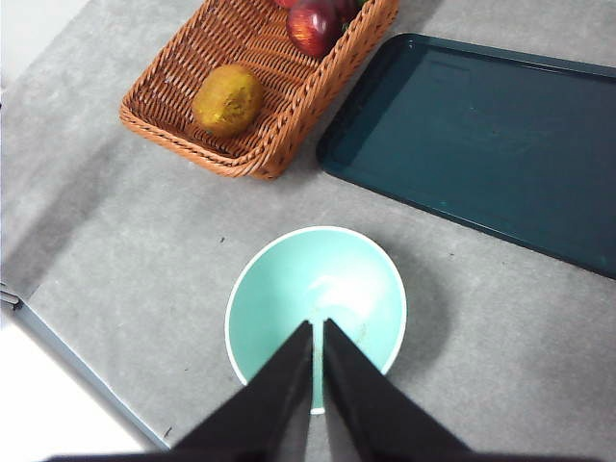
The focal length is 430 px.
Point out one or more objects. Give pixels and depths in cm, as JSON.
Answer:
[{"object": "glossy tray", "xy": [481, 144], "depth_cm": 34.4}, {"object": "golden fruit", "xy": [228, 99], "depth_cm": 39.0}, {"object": "dark red fruit", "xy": [315, 25], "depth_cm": 38.5}, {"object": "bowl", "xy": [317, 303], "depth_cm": 33.1}, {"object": "wicker basket", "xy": [290, 107], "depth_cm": 34.6}]

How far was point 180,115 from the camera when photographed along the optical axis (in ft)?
1.498

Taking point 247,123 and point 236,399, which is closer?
point 236,399

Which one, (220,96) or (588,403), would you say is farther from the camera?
(220,96)

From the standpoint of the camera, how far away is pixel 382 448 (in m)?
0.066

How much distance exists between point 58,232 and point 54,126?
0.171 metres

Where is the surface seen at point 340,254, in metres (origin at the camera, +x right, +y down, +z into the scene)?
(0.018, 0.019, 0.322)

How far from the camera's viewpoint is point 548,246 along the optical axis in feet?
0.959

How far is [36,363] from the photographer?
0.395m

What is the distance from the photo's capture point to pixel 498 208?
0.316 meters

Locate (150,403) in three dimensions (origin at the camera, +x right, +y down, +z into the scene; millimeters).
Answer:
(-128, 136, 340)

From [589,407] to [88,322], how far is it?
39.1 centimetres

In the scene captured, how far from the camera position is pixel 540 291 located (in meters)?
0.287

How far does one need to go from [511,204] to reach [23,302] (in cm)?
45.7

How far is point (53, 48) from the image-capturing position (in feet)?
2.109

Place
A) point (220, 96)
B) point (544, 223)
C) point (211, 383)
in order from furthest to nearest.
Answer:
point (220, 96) > point (211, 383) > point (544, 223)

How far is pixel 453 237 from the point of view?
0.322 m

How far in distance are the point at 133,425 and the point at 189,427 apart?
5.1 centimetres
